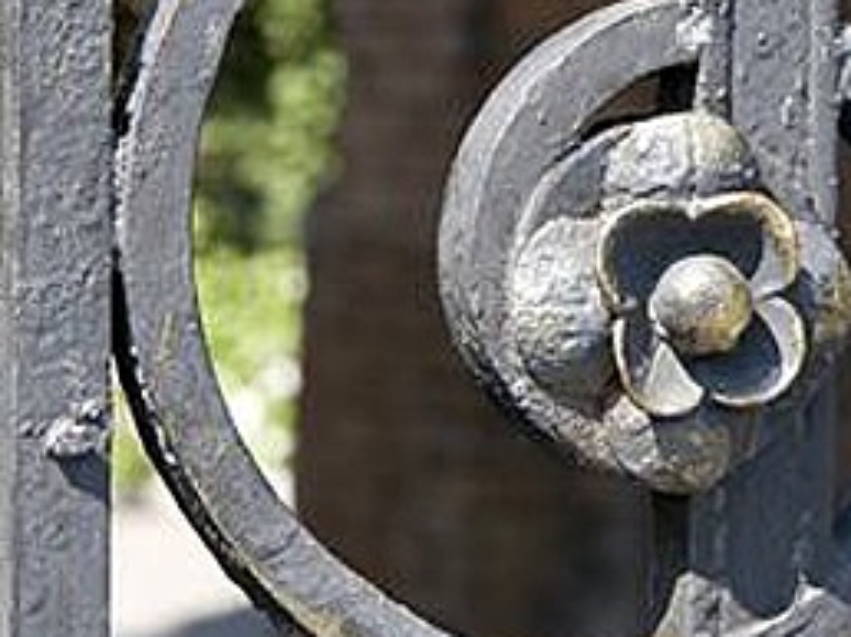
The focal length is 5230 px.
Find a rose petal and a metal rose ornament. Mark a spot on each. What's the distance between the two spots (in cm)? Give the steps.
Rose petal: at (562, 311), depth ≈ 122.8 cm
Metal rose ornament: at (671, 301), depth ≈ 122.8 cm
Gap in the image plane ≈ 2.6 cm
Depth gap = 122.8 - 122.8 = 0.0 cm
Straight-line distance = √(gap in the image plane² + depth gap²) = √(2.6² + 0.0²) = 2.6 cm
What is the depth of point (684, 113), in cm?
127.0
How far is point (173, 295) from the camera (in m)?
1.204
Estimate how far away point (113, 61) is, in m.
1.237
